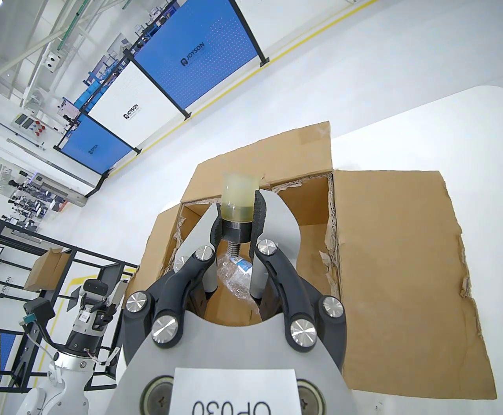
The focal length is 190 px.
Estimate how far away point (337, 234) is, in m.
0.206
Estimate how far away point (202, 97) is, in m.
2.930
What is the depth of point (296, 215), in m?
0.358
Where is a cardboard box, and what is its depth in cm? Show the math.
Position in the image: (48, 268)
Edges: (39, 289), (56, 248)
Size in pixels = √((56 − 39)² + (289 − 248)²) = 44 px
Real size ≈ 23.3 cm
Distance = focal length × real size / size in pixels = 190 × 23.3 / 44 = 100.6 cm
